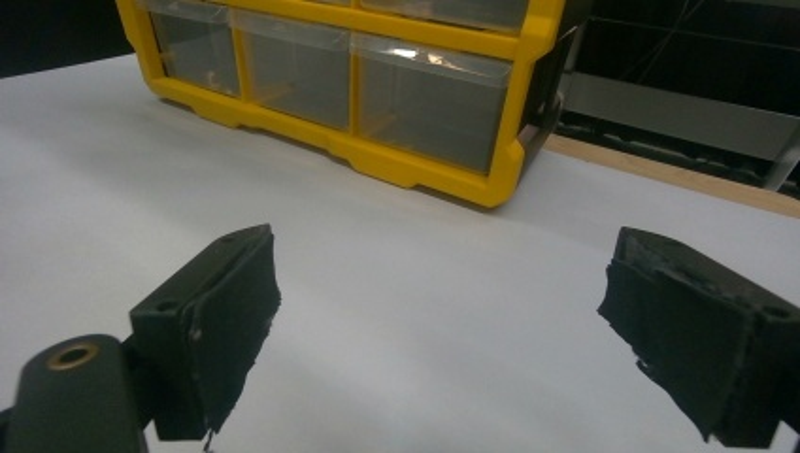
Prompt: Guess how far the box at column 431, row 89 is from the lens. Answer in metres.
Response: 0.28m

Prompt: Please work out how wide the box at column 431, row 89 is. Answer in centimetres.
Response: 8cm

